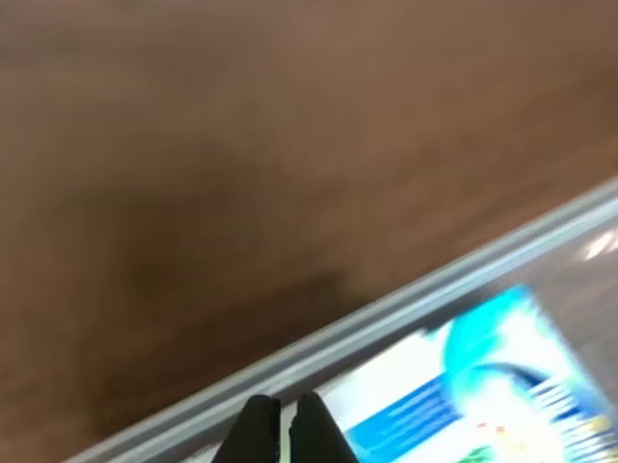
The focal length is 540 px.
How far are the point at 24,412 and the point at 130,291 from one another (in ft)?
0.208

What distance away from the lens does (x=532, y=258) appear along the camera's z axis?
25.3 cm

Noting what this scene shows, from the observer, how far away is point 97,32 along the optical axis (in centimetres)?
26.7

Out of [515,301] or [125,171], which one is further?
[125,171]

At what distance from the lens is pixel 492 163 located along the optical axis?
269mm

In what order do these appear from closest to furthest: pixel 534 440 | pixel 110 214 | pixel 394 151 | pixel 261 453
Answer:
pixel 261 453 < pixel 534 440 < pixel 110 214 < pixel 394 151

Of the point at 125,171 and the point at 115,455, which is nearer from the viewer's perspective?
the point at 115,455

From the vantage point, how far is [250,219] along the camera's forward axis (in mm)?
246

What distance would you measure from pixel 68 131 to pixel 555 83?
0.811ft

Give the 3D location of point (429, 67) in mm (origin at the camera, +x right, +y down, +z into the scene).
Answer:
(62, -85, 283)

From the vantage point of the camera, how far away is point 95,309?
8.86 inches

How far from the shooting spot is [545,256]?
9.99 inches

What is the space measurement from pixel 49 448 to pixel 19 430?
1.4 centimetres

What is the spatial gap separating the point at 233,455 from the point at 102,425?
0.167 m

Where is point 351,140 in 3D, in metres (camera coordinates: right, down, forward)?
(0.020, -0.044, 0.264)

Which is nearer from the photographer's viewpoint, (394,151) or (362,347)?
(362,347)

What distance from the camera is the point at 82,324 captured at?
0.222 meters

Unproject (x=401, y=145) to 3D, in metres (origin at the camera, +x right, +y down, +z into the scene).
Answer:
(0.044, -0.042, 0.267)

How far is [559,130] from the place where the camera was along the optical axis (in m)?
0.279

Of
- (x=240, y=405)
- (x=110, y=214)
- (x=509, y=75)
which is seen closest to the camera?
(x=240, y=405)

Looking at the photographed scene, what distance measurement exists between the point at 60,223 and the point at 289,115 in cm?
11.9

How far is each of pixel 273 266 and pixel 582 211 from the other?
0.150m

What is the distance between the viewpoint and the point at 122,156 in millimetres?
249
